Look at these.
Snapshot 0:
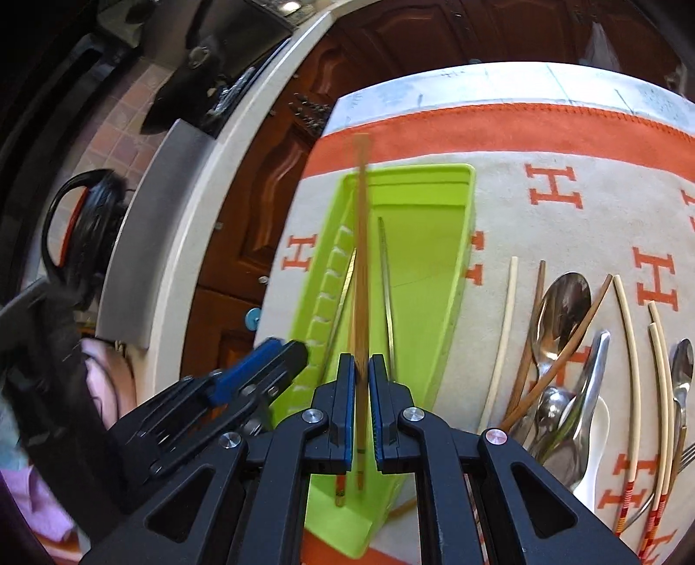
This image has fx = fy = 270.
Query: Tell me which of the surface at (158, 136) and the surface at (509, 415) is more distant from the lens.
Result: surface at (158, 136)
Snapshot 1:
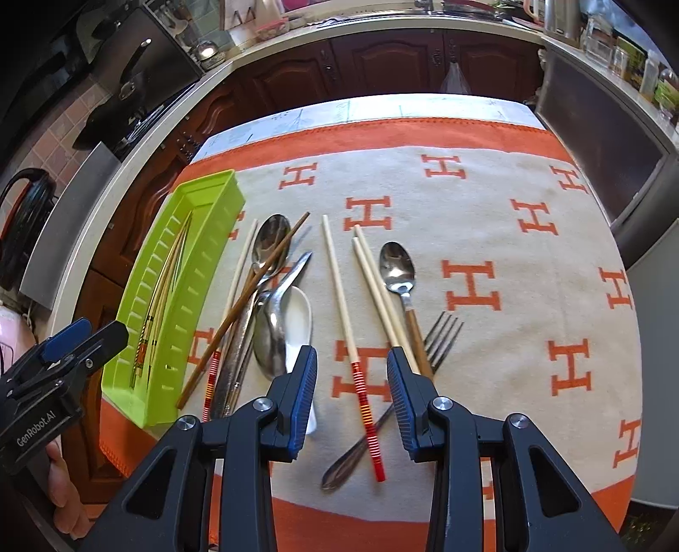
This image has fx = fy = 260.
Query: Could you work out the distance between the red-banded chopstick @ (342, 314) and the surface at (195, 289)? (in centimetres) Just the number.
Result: 15.8
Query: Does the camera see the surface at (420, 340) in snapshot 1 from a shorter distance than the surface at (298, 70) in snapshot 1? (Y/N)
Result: Y.
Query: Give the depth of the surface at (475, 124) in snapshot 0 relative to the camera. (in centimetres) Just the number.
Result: 21.0
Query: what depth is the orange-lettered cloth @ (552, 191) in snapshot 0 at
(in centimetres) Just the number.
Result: 16.0
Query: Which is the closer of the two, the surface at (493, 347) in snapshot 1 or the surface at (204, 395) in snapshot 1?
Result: surface at (493, 347) in snapshot 1
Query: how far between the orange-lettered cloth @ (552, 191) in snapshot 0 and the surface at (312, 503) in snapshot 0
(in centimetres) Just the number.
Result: 33.5
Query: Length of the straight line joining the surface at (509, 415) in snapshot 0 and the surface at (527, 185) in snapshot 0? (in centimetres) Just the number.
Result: 17.7
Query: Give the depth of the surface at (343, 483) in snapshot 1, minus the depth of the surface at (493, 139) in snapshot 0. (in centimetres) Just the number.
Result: -4.1
